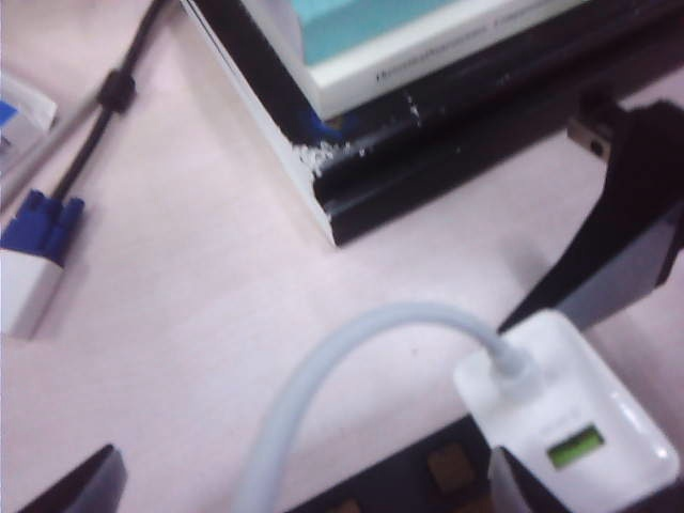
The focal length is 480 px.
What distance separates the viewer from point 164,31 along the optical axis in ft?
1.049

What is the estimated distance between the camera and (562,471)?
0.103 metres

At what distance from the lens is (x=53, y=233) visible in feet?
0.803

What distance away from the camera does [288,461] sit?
20.8 centimetres

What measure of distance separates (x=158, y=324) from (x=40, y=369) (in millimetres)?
57

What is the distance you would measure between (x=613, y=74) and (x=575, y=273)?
174 millimetres

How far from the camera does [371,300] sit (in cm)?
23.6

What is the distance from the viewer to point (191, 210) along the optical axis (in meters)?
0.262

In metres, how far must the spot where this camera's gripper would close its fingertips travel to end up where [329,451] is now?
0.122

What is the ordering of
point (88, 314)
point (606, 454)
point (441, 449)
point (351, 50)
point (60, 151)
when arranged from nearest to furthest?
point (606, 454) → point (441, 449) → point (351, 50) → point (88, 314) → point (60, 151)

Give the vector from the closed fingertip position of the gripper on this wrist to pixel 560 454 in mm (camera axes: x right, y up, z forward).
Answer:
(54, -4, 10)

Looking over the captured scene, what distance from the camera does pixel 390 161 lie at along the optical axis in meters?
0.229

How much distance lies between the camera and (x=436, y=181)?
0.805ft

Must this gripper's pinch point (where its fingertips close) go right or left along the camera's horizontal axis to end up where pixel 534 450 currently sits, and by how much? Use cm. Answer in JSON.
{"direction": "right", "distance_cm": 5.0}

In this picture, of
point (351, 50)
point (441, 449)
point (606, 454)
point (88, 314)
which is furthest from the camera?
point (88, 314)

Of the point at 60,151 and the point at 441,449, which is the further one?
the point at 60,151

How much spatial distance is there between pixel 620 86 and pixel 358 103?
152mm

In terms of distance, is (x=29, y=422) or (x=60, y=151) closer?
(x=29, y=422)

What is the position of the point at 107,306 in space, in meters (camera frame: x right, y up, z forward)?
(-0.120, -0.024, 0.241)

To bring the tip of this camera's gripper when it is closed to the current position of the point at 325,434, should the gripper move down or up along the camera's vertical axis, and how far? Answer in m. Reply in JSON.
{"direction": "down", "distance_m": 0.039}

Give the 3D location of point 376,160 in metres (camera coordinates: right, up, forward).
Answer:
(0.012, 0.045, 0.224)

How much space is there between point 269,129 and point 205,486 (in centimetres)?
16.6

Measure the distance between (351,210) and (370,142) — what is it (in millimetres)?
32

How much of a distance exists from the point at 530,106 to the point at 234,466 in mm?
219

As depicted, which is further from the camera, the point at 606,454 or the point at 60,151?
the point at 60,151

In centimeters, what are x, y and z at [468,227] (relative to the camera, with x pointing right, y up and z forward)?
(6.1, 1.6, 25.0)

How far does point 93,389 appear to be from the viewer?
0.734 feet
